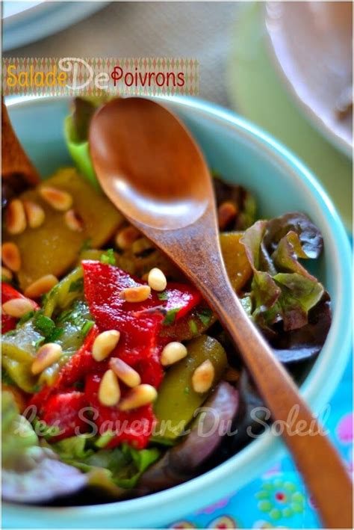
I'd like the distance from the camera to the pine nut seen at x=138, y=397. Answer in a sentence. In camera coordinates, the pine nut seen at x=138, y=397 has a depth of 0.269 metres.
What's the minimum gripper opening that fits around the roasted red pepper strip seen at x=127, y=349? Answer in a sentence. To fit around the roasted red pepper strip seen at x=127, y=349, the fingers should spread 0.026 metres.
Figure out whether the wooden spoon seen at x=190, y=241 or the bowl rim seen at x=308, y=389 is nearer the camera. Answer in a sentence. Out of the bowl rim seen at x=308, y=389 and the wooden spoon seen at x=190, y=241, closest to the camera is the bowl rim.
